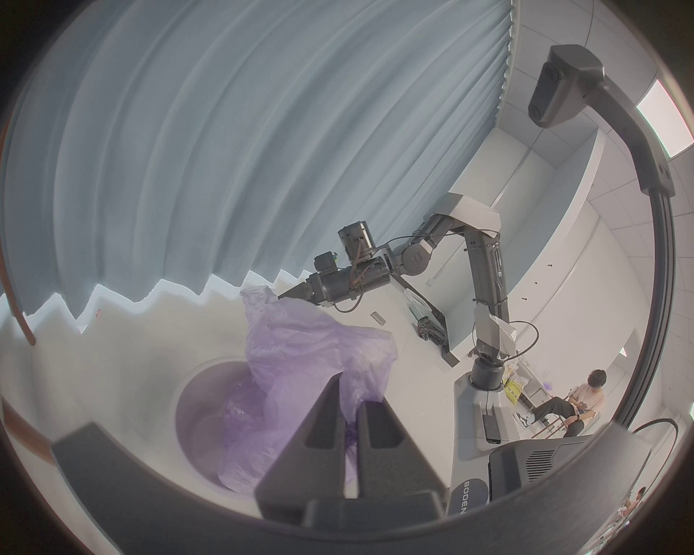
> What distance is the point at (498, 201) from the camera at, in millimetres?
Roughly 1796 mm.
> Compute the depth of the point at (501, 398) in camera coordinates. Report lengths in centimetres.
Roughly 32.3 cm.
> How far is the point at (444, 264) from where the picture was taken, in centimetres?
Roughly 230.0 cm.
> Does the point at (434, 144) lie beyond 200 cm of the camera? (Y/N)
N.
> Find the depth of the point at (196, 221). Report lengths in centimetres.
Roughly 42.8 cm.
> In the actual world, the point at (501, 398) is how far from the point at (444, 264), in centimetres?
Roughly 222.1 cm.
